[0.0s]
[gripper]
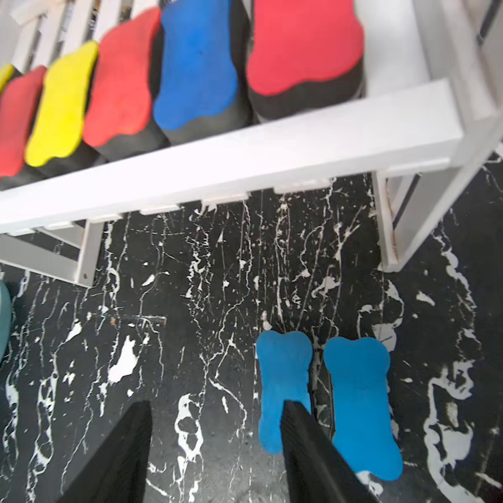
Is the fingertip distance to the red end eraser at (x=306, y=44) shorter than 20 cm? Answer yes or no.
Yes.
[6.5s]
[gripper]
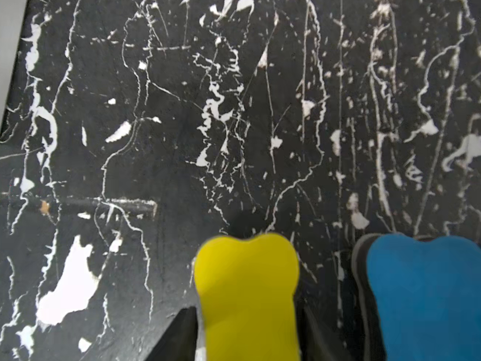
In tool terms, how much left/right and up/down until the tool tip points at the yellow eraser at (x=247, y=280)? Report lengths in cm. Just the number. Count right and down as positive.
(-0.1, -1.7)
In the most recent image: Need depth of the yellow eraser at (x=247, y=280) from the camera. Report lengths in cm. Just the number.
9.0
